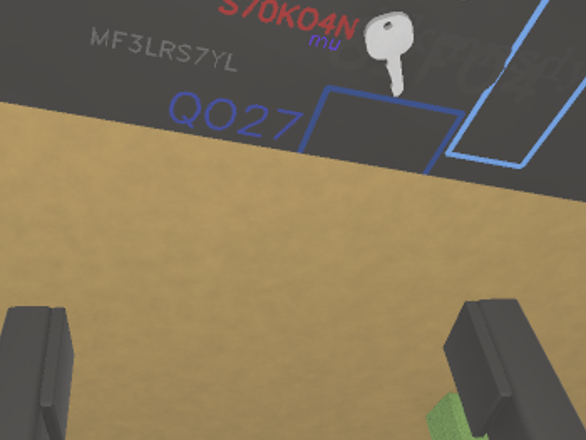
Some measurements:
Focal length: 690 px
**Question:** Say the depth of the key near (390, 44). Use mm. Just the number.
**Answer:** 334

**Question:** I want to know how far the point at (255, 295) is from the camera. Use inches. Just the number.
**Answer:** 74.2

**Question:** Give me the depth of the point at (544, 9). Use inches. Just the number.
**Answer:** 13.2

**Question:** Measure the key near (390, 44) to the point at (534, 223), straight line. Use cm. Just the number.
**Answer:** 156.1

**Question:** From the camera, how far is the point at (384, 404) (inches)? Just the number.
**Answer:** 93.8

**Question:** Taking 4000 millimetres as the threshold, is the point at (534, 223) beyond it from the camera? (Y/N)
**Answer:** N

